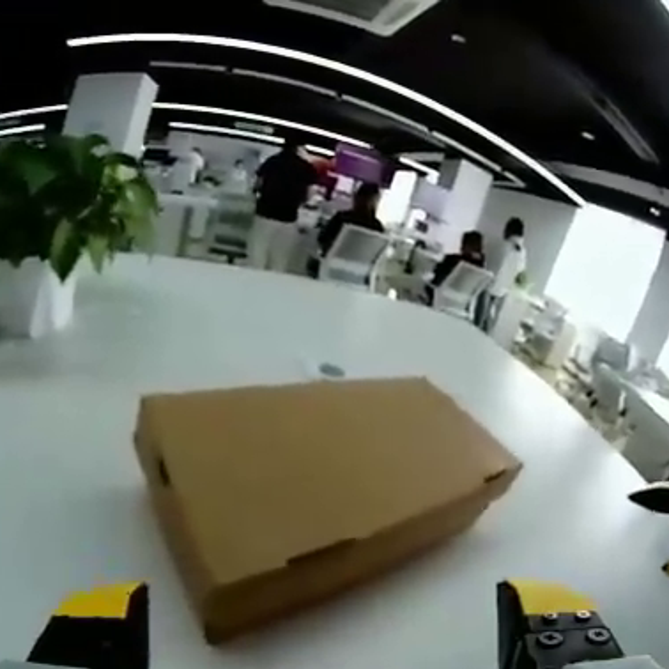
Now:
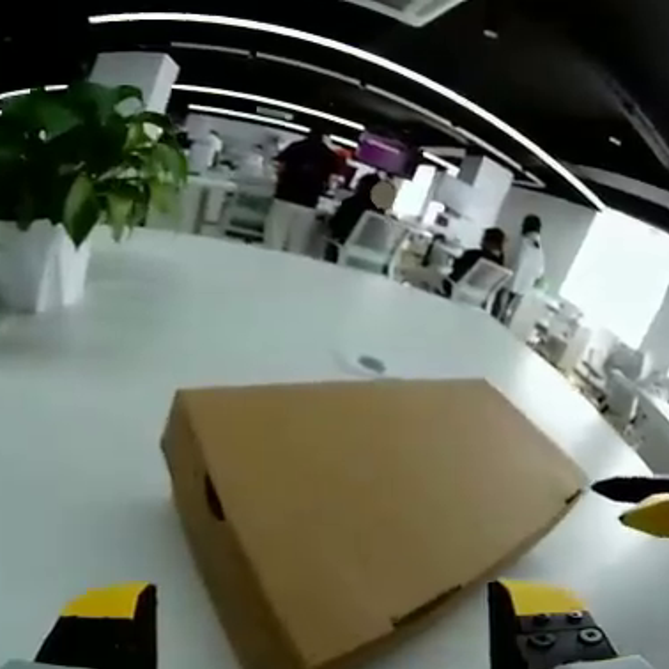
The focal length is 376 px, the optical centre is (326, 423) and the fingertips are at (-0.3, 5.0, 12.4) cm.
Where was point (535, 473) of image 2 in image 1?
[461, 454]
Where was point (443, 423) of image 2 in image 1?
[381, 417]
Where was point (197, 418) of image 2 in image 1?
[159, 421]
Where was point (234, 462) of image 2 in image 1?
[191, 457]
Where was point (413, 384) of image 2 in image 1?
[355, 384]
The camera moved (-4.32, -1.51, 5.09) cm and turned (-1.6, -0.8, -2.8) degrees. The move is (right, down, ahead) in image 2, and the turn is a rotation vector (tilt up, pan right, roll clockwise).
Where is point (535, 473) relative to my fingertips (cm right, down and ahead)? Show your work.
Match in image 1: (461, 454)
Lens distortion: too large to triangulate
Depth ~ 24.2 cm
Right of the camera ~ 15.3 cm
Down from the camera ~ 3.7 cm
From the fingertips = (right, down, depth) - fingertips = (15.3, 3.7, 24.2) - (-0.3, 5.0, 12.4) = (15.6, -1.3, 11.8) cm
Between the fingers? no
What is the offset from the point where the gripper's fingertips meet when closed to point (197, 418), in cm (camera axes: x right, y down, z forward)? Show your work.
Match in image 1: (159, 421)
Lens distortion: too large to triangulate
Depth ~ 18.2 cm
Right of the camera ~ -6.5 cm
Down from the camera ~ -0.2 cm
From the fingertips = (right, down, depth) - fingertips = (-6.5, -0.2, 18.2) - (-0.3, 5.0, 12.4) = (-6.2, -5.2, 5.8) cm
Between the fingers? no
